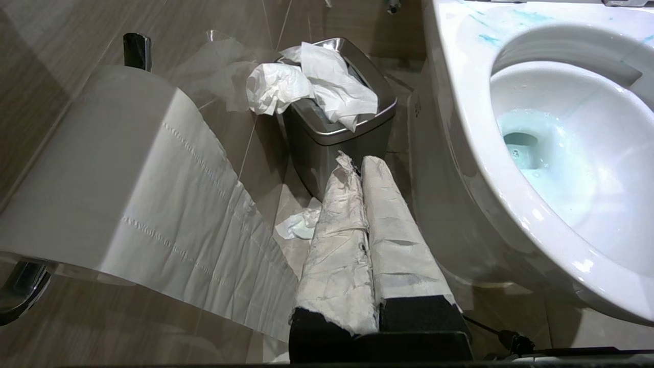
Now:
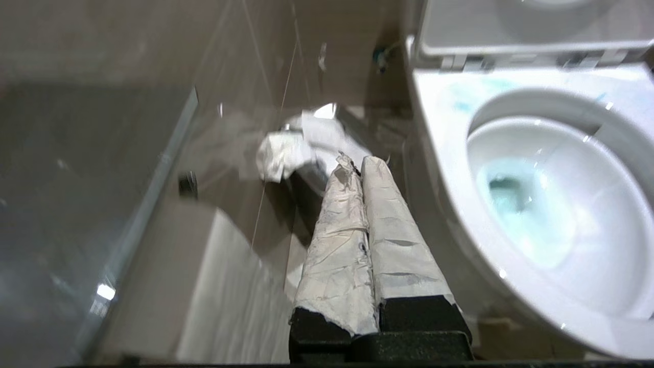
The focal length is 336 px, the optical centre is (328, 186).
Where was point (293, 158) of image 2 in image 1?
[289, 91]
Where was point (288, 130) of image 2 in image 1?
[285, 63]
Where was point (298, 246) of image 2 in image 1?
[289, 197]
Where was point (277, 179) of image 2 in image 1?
[269, 111]
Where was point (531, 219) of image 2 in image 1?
[546, 177]
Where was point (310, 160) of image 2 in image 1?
[308, 95]
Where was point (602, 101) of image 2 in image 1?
[648, 44]
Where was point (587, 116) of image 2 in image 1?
[627, 62]
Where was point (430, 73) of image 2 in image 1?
[454, 1]
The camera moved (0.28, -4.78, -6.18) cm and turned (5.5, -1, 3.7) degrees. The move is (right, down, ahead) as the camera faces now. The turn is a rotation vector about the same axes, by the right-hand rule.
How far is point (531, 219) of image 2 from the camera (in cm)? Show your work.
Same point in image 1: (546, 177)
Lens distortion: small
Corrected for the turn = (546, 177) rotated by (-5.5, 1, -3.7) degrees = (554, 195)
Shift in y = 195 - 219 = -24 px
Pixels from centre = 195 - 186 = 9 px
Depth = (focal length · move down - pixels from centre · move ahead) / shift = (336 · (-4.78) - 9 · (-6.18)) / (-24) = (-1606.08 - (-55.62)) / (-24) = -1550.46 / (-24) = 64.6 cm
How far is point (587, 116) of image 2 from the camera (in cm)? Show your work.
Same point in image 1: (627, 62)
Lens distortion: small
Corrected for the turn = (627, 62) rotated by (-5.5, 1, -3.7) degrees = (620, 77)
Shift in y = 77 - 116 = -39 px
Pixels from centre = 77 - 186 = -109 px
Depth = (focal length · move down - pixels from centre · move ahead) / shift = (336 · (-4.78) - (-109) · (-6.18)) / (-39) = (-1606.08 - 673.62) / (-39) = -2279.7 / (-39) = 58.5 cm
